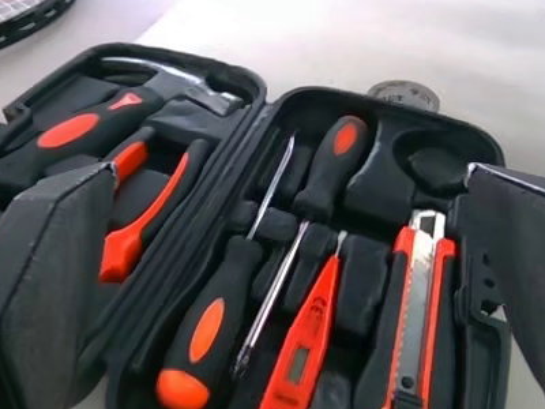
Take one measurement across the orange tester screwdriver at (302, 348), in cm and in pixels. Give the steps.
Physical span: about 1.6 cm
Opposite edges: (285, 342), (323, 355)
Span in pixels = sqrt((323 - 285)^2 + (355 - 342)^2) = 40 px
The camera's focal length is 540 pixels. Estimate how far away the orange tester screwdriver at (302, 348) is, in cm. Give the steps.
Distance = focal length * physical span / span in pixels = 540 * 1.6 / 40 = 21.6 cm
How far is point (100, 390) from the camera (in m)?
0.226
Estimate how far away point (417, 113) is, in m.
0.340
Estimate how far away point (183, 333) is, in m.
0.222
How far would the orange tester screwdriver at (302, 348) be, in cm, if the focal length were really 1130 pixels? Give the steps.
Distance = focal length * physical span / span in pixels = 1130 * 1.6 / 40 = 45.2 cm
